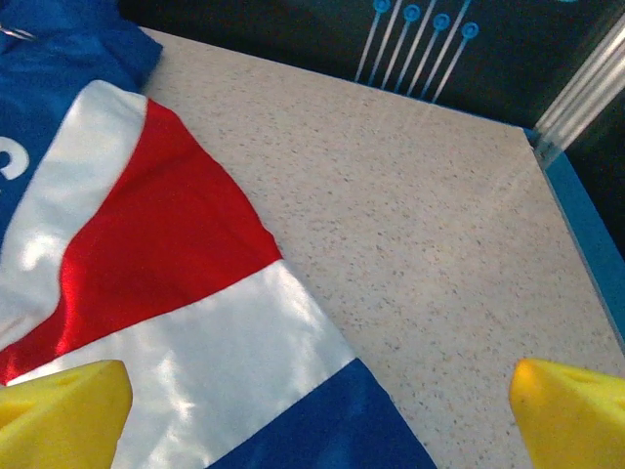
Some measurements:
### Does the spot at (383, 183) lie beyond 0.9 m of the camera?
no

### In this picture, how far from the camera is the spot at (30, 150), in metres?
about 0.254 m

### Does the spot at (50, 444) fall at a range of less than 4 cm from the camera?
no

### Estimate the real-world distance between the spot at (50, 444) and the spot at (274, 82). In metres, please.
about 0.440 m

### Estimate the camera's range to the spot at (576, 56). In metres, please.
about 0.480 m

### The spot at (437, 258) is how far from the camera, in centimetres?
about 33.4 cm

